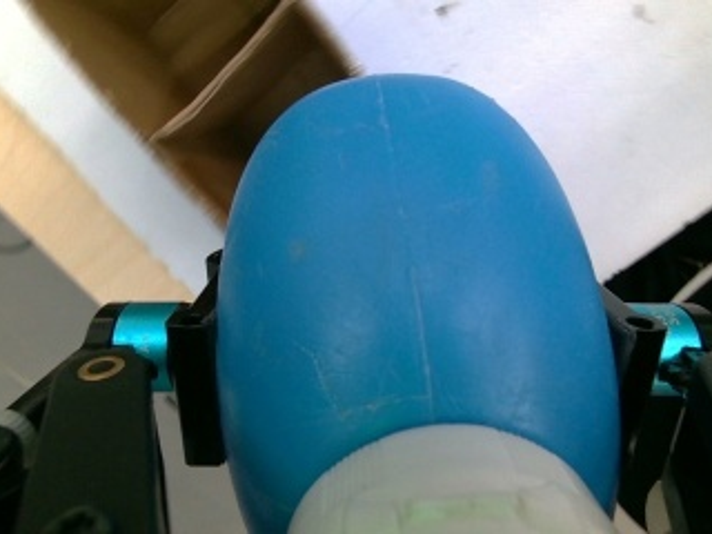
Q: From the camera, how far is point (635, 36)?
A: Around 14.1 inches.
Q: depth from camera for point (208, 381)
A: 3.3 inches.
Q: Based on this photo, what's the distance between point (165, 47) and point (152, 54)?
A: I get 1.3 inches.
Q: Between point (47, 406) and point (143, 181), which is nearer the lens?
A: Point (47, 406) sits closer.
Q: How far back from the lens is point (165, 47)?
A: It's roughly 14.4 inches from the lens.
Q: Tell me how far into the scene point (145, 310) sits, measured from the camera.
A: Roughly 3.5 inches.
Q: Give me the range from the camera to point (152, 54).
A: Maybe 13.3 inches.
